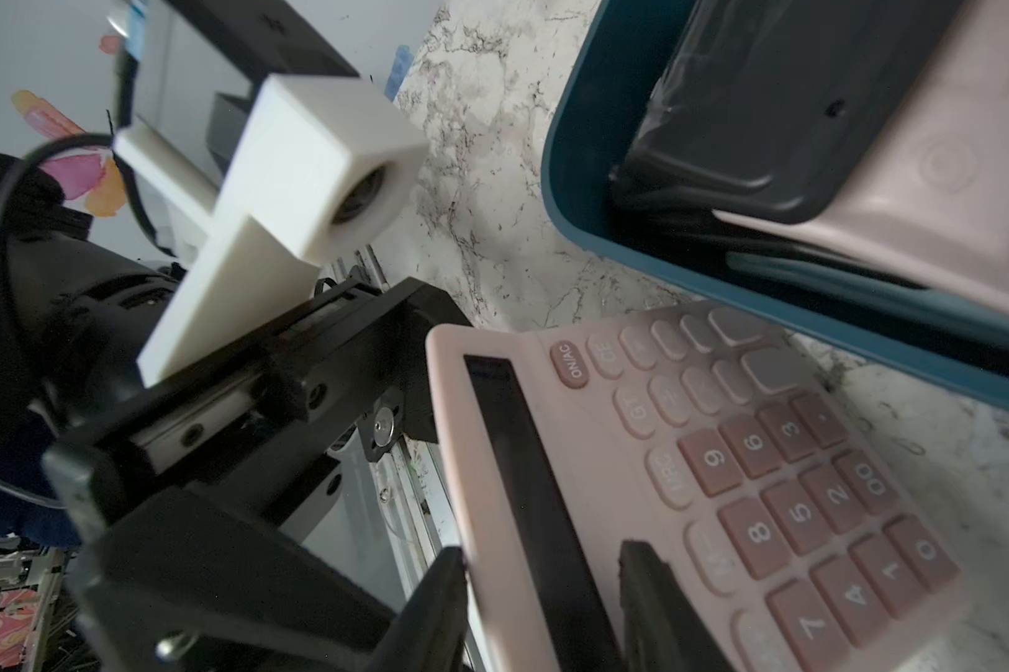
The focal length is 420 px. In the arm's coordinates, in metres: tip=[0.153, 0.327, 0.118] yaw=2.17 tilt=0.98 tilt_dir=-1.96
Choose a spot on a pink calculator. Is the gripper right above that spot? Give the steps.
Pink calculator: at (658, 426)
Going straight down, the gripper lands at: (537, 572)
Error right in the image: about 0.014 m
Error up in the image: about 0.033 m
Image right, in the arm's axes = (cos(yaw), sin(yaw)) = (cos(2.17), sin(2.17)) = (-0.564, 0.826)
Image up, in the arm's axes = (-sin(yaw), cos(yaw)) = (-0.826, -0.564)
Move = error right * image right + error up * image up = 0.014 * (-0.564, 0.826) + 0.033 * (-0.826, -0.564) = (-0.035, -0.007) m
Target = tip + move = (0.153, 0.327) + (-0.035, -0.007) = (0.118, 0.320) m
Length of the move = sqrt((-0.035)^2 + (-0.007)^2) = 0.036 m
Lined up (within 0.02 m)? 0.036 >= 0.02, so no
